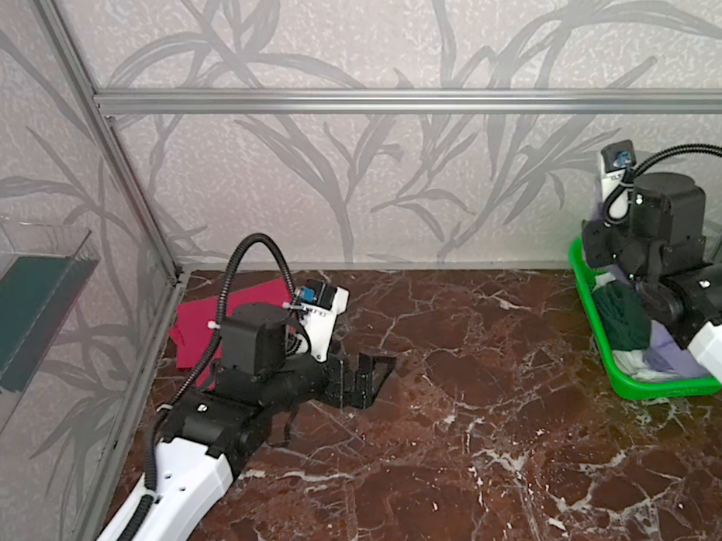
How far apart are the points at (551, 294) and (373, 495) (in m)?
0.562
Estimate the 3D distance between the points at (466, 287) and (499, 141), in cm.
31.1
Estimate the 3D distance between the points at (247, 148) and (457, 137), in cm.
39.0
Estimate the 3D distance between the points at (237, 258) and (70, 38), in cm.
59.5
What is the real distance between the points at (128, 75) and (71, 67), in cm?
8.2
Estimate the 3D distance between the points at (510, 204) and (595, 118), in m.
0.231
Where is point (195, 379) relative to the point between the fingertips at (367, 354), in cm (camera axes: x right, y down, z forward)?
-15.9, 1.3, -18.3
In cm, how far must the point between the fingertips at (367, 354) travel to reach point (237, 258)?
24.8
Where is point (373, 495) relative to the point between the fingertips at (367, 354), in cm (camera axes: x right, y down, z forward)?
-0.4, 23.6, 14.8
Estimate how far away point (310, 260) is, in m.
1.275
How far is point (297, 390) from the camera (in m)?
0.640
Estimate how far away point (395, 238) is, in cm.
123.2
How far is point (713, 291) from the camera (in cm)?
54.0
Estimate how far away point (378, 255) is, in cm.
126.2
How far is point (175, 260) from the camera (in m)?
1.255
